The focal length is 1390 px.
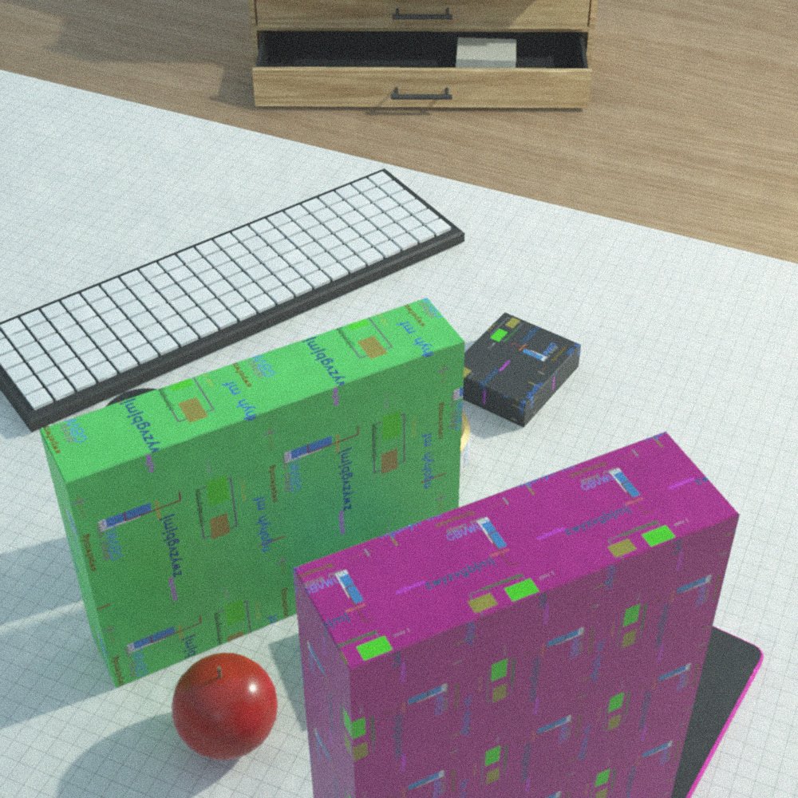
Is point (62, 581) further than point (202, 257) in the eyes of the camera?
No

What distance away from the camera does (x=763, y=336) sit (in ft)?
3.908

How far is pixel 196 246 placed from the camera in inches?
49.57

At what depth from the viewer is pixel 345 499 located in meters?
0.924

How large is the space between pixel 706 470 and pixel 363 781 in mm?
528

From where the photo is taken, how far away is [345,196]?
1315 millimetres

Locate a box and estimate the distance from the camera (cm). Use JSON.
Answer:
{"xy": [254, 481], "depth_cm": 86.9}

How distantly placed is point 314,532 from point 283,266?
0.375 m

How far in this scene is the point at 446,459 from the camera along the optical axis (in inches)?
37.34

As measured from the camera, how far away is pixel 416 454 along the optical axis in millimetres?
929

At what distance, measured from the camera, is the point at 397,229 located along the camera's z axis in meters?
1.277

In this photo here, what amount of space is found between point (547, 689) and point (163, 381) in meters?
0.588

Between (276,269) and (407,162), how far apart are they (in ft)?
4.885

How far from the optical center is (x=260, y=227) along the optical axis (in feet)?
4.202

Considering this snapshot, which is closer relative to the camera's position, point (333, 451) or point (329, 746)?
point (329, 746)

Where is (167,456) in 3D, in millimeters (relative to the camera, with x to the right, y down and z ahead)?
(-137, 34, 819)

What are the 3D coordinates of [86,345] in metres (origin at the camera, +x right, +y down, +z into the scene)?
(-0.262, -0.044, 1.161)

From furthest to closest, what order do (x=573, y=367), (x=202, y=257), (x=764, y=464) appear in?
(x=202, y=257)
(x=573, y=367)
(x=764, y=464)
